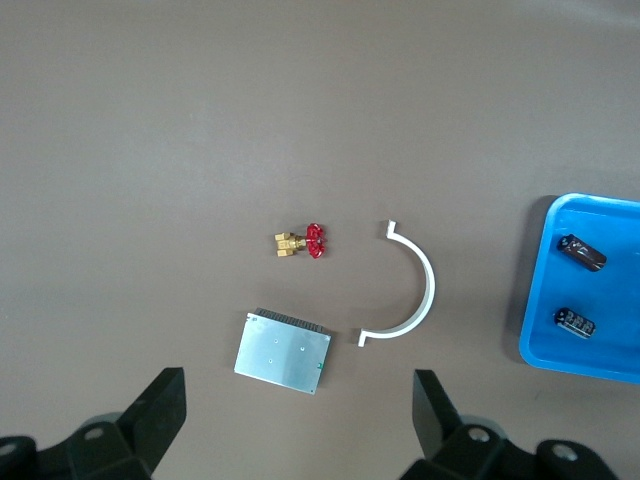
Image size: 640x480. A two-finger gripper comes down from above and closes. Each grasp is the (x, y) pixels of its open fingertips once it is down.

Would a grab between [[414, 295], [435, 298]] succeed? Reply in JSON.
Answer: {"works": true}

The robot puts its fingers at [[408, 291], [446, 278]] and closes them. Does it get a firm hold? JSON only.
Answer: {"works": true}

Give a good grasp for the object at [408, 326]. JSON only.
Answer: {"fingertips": [[416, 292], [436, 297]]}

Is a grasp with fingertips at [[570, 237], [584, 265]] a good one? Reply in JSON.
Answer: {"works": false, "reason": "too_narrow"}

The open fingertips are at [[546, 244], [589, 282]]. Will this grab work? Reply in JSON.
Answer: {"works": false, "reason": "slips"}

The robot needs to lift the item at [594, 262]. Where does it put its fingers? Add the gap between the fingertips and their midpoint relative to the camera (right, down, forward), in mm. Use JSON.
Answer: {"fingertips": [[566, 264], [587, 238]], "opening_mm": 48, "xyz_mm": [382, 12, 578]}

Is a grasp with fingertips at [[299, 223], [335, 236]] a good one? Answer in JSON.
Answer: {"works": true}

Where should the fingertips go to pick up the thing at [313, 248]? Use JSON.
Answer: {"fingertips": [[301, 241], [329, 237]]}

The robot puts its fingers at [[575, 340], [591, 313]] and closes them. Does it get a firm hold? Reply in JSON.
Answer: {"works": true}

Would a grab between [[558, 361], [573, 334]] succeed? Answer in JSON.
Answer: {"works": false, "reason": "finger_hits_object"}

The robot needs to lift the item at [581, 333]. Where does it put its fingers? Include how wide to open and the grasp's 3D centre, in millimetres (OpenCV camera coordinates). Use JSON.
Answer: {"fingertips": [[561, 334], [579, 307]], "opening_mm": 49, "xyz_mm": [379, 118, 590]}

